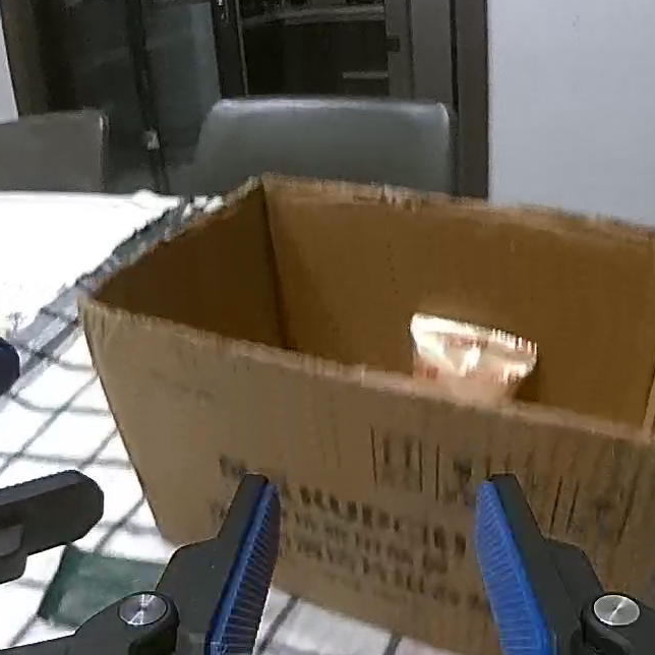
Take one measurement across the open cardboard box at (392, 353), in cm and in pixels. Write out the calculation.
Actual size ≈ 20.8 cm
Edge pixels: (356, 618), (415, 190)
Size in the image = √((415 - 356)² + (618 - 190)²) = 432 px
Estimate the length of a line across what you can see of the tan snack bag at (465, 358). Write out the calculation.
Actual size ≈ 6.3 cm
Edge pixels: (413, 346), (530, 374)
Size in the image = √((530 - 413)² + (374 - 346)²) = 120 px
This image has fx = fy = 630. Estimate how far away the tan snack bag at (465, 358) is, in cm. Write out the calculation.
Distance from the camera = focal length × actual size / size in the image = 630 × 6.3 / 120 = 33.1 cm
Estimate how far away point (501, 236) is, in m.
0.298
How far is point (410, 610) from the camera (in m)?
0.242
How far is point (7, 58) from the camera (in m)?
1.710
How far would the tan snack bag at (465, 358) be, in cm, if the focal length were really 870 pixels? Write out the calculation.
Distance from the camera = focal length × actual size / size in the image = 870 × 6.3 / 120 = 45.7 cm
